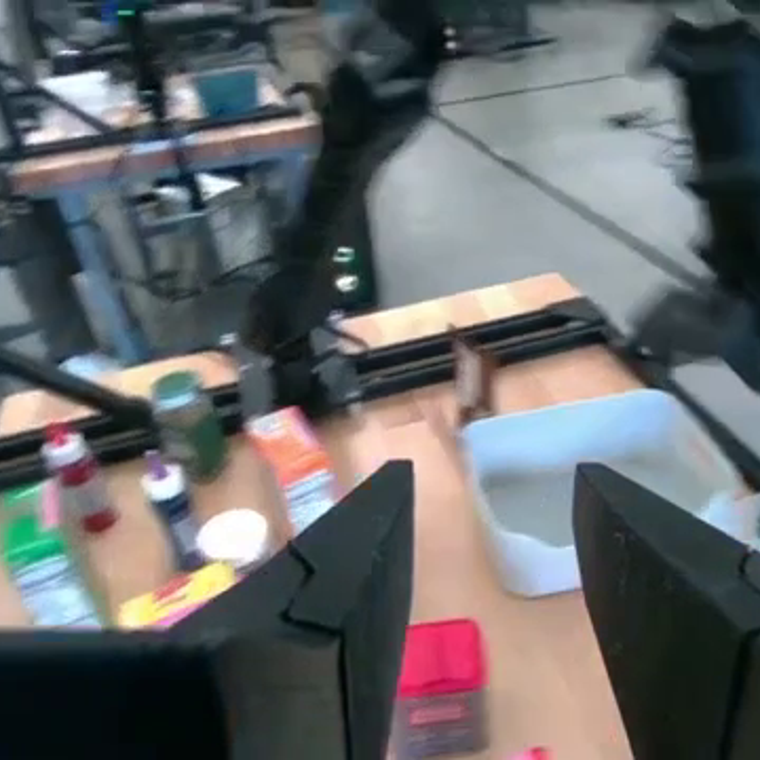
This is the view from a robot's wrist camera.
jaw tips to the box near x=442, y=682 forward along the approach axis:
0.22 m
Cam view up-or-down from the gripper's centerline for the box near x=442, y=682:
Down
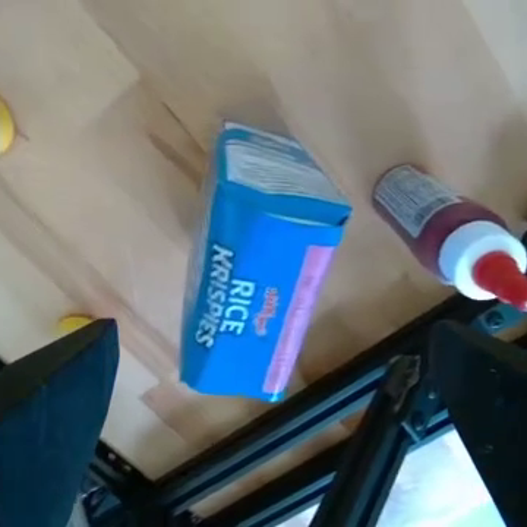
jaw tips to the blue cereal box near x=277, y=210 forward along the approach axis:
0.03 m
Cam view up-or-down from the gripper's centerline for the blue cereal box near x=277, y=210:
Up
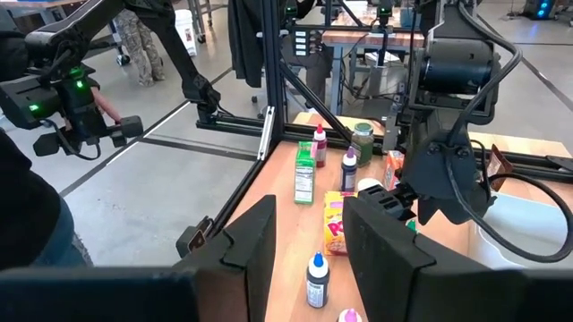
jaw tips to the box near x=335, y=244 forward along the approach axis:
0.34 m
Cam view up-or-down from the gripper's centerline for the box near x=335, y=244:
Down
